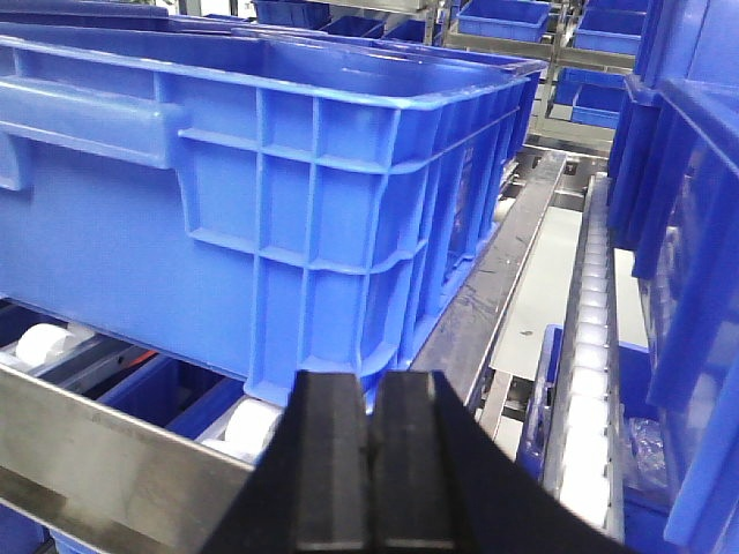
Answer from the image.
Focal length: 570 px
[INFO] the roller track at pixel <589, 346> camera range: 42.6 cm
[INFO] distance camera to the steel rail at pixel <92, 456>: 27.6 cm
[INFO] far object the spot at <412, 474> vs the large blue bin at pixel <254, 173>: the large blue bin at pixel <254, 173>
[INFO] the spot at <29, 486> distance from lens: 31.2 cm
